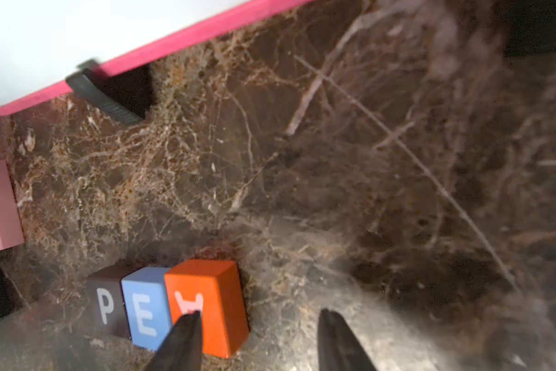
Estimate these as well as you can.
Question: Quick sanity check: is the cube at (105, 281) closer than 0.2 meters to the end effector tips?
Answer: Yes

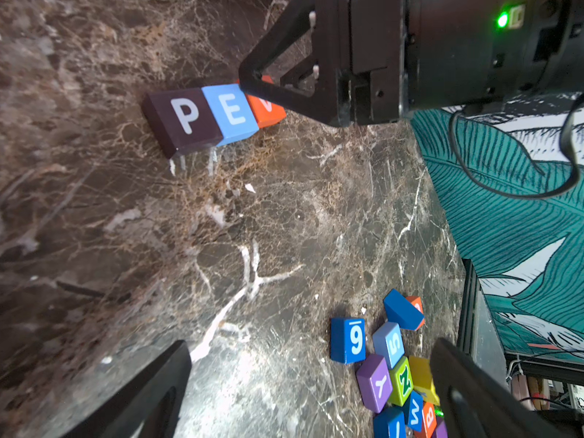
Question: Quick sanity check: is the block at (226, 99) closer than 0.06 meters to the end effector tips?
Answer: No

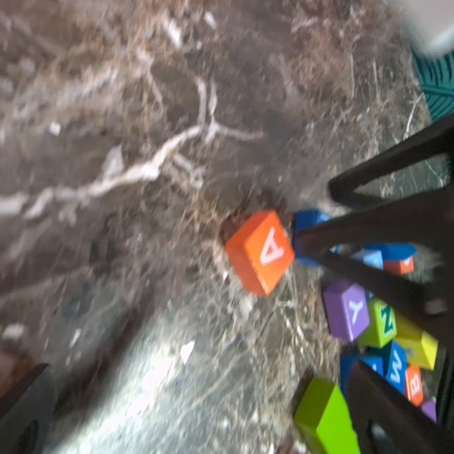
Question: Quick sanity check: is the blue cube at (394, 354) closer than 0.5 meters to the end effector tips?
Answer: Yes

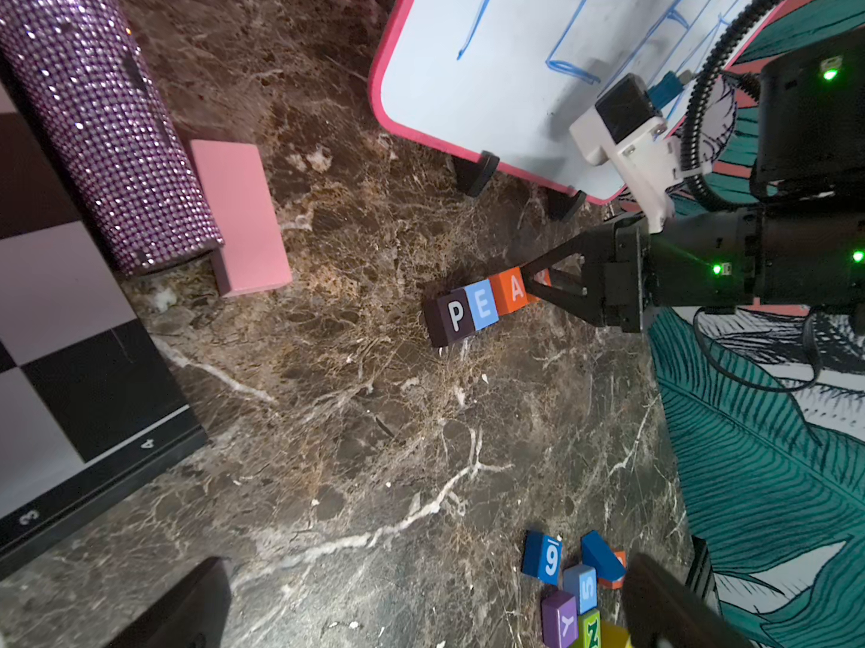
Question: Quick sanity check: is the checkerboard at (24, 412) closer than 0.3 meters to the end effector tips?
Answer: Yes

